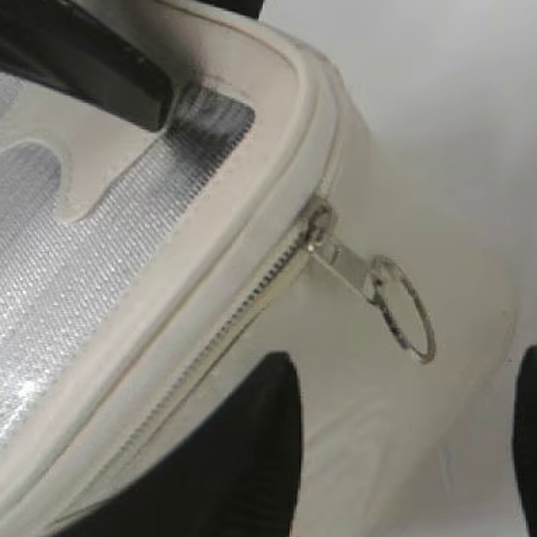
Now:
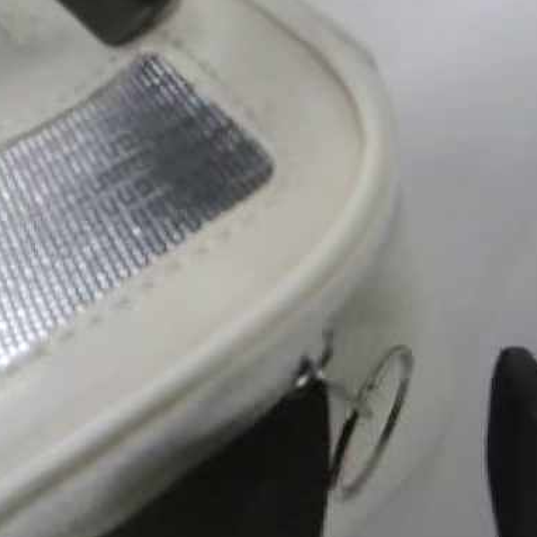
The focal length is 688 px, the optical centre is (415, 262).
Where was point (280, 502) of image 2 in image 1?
on the gripper
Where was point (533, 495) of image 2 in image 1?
on the gripper
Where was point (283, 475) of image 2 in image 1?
on the gripper
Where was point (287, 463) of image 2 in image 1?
on the gripper
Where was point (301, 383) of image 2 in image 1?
on the gripper
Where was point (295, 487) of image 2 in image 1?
on the gripper
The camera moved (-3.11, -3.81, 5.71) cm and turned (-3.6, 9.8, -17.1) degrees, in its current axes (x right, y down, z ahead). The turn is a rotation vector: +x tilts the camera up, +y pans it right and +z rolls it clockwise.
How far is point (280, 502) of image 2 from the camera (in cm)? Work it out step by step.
Same point in image 1: it moves with the camera, so can't triangulate
Depth by eye ≈ 7.7 cm
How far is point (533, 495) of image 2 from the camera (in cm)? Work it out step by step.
Same point in image 1: it moves with the camera, so can't triangulate
Depth by eye ≈ 7.6 cm
